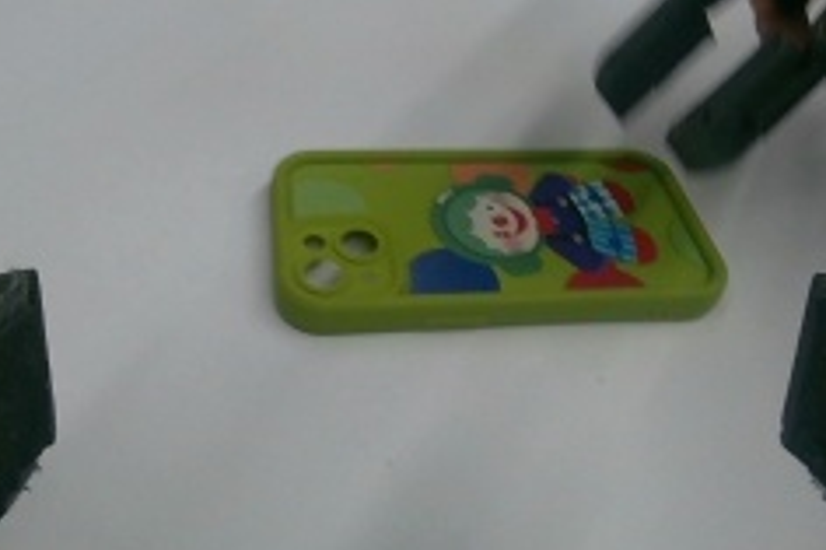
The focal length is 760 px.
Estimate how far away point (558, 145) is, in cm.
31.5
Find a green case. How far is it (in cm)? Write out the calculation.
Location: (428, 239)
Endpoints: (274, 241), (712, 241)
Size in the image = 712 - 274 = 438 px
Actual size ≈ 15.2 cm
Distance from the camera = focal length * actual size / size in the image = 760 * 15.2 / 438 = 26.4 cm
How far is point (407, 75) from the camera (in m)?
0.341
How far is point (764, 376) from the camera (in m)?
0.242
